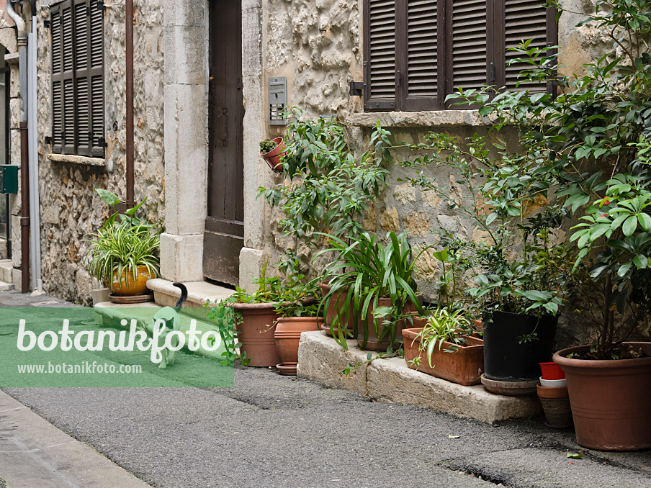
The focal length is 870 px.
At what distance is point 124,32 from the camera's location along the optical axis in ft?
26.9

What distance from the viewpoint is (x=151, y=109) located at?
7.84 metres

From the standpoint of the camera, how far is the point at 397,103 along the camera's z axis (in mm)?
5162

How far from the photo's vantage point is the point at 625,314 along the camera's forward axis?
406cm

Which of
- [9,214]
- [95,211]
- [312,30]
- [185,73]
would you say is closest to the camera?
[312,30]

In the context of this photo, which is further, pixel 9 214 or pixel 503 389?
pixel 9 214

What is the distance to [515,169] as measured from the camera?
407cm

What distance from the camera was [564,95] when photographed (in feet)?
12.8

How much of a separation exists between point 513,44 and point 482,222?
3.09 ft

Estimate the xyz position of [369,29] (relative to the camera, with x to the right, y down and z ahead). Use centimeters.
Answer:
(27, -132, 534)

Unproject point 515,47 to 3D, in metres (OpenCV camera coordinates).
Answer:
(0.93, -0.96, 4.23)

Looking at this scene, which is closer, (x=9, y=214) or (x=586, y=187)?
(x=586, y=187)

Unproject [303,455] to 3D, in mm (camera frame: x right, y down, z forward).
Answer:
(-96, 922, 3778)

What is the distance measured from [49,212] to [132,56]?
3035 mm

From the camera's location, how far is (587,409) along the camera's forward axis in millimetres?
3672

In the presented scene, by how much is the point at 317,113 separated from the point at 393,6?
38.8 inches

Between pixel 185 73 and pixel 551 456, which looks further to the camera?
pixel 185 73

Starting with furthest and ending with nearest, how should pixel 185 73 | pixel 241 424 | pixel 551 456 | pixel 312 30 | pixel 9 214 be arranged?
pixel 9 214 → pixel 185 73 → pixel 312 30 → pixel 241 424 → pixel 551 456

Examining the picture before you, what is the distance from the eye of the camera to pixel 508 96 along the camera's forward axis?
4066 millimetres

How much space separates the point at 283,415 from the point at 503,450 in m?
1.21

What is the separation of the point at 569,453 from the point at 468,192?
1.62 meters

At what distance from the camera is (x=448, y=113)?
4704 mm

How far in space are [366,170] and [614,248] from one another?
1.97m
